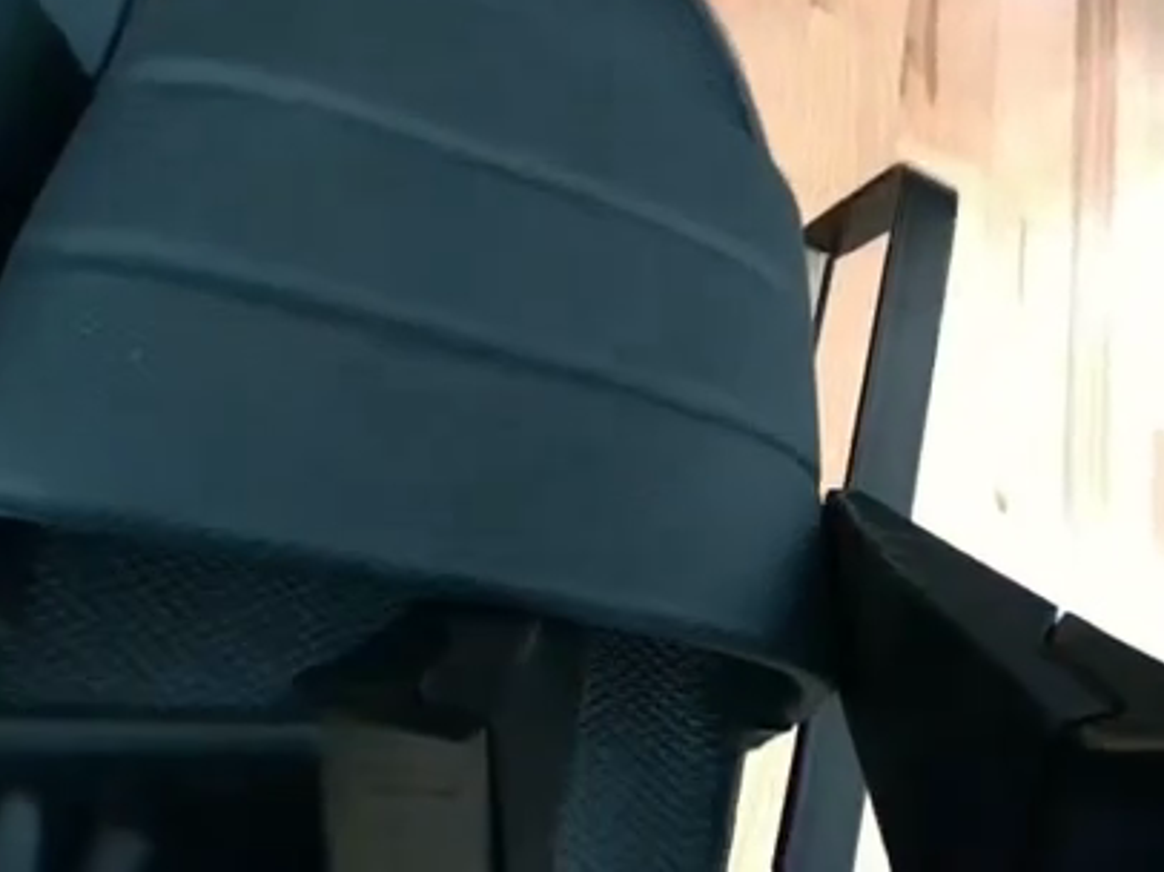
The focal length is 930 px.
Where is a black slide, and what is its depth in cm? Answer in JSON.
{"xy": [379, 368], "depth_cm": 8.2}
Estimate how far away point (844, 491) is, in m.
0.10
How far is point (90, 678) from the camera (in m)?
0.09
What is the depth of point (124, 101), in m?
0.09
